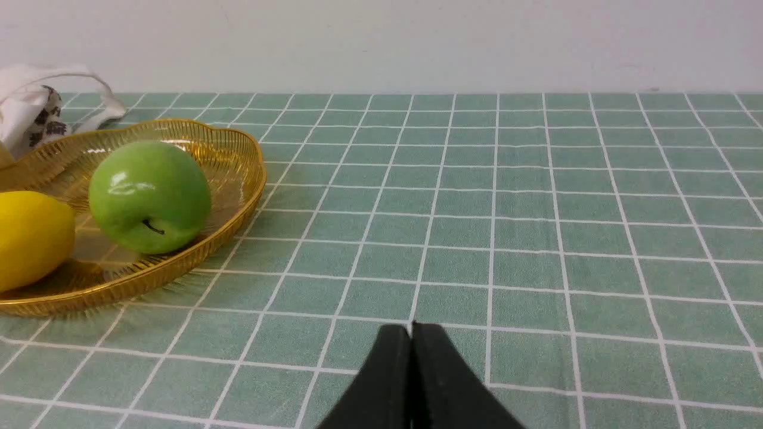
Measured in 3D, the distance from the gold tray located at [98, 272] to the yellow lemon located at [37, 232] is 4.7 centimetres.
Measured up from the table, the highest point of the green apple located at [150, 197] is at 7.4 centimetres.
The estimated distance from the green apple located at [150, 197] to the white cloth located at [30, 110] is 23.9 centimetres.
